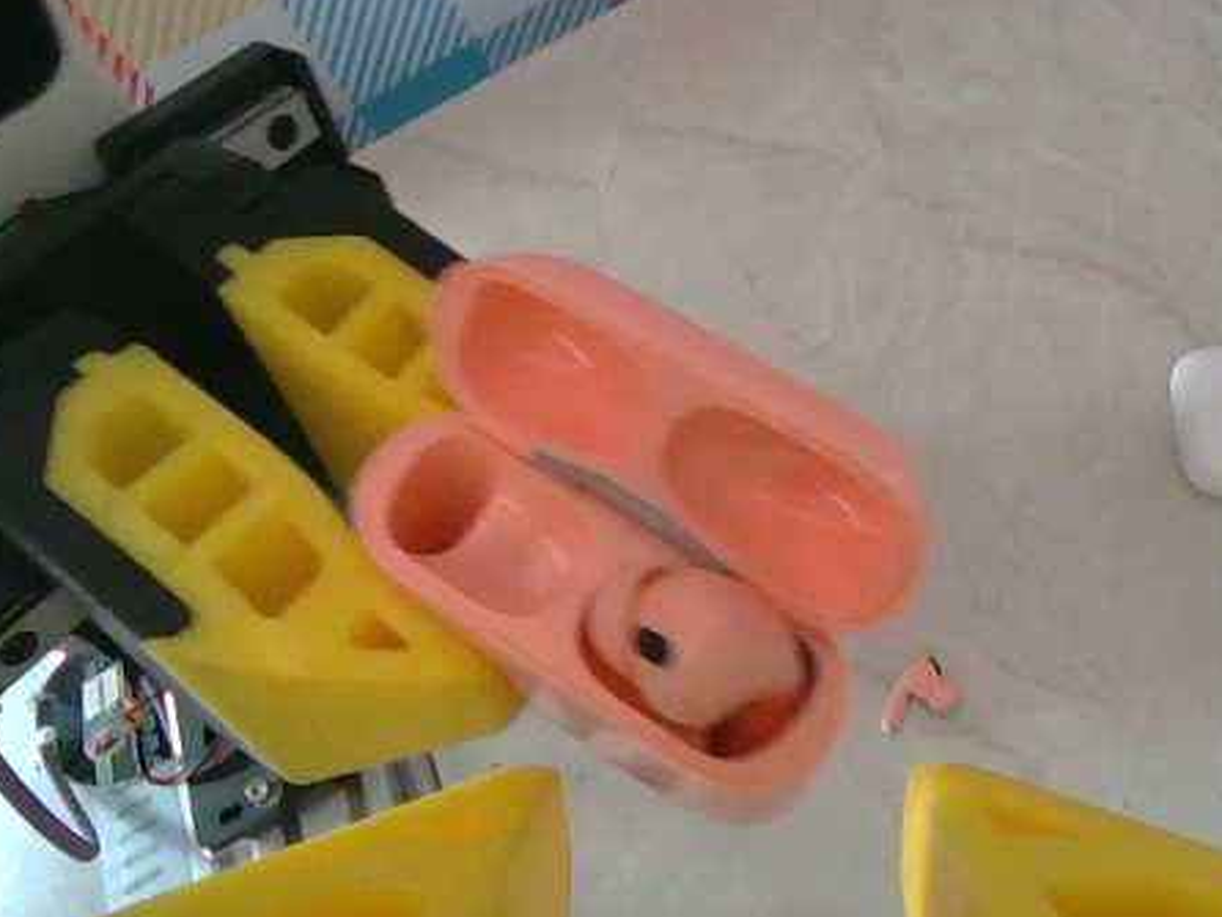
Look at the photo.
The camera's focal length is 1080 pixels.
If the pink earbud seen at <693, 638> were used as a stand-in for the size of the salmon-pink charging case seen at <621, 451>, would that underestimate or overestimate the size of the salmon-pink charging case seen at <621, 451>?
Answer:
underestimate
Would a photo of the pink earbud seen at <693, 638> taken from the same distance as one of the salmon-pink charging case seen at <621, 451> show it larger?
Answer:
no
